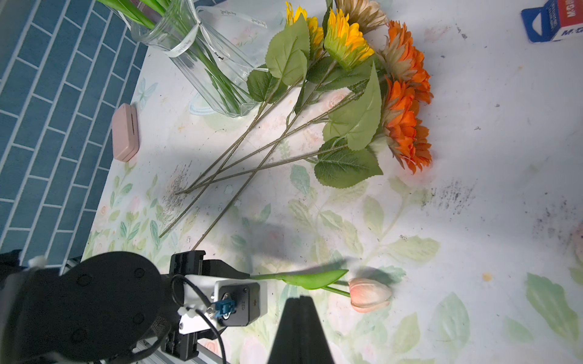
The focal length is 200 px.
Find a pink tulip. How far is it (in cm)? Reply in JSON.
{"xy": [369, 294], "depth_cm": 23.0}
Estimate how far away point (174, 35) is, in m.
0.270
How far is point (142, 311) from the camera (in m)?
0.126
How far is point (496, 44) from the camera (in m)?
0.253
